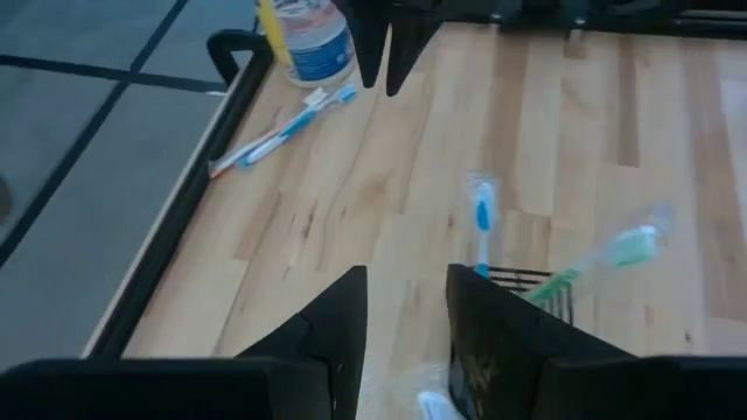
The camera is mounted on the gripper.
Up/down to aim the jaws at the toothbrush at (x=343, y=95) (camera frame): Up.
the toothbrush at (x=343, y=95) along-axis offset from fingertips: 43.2 cm.
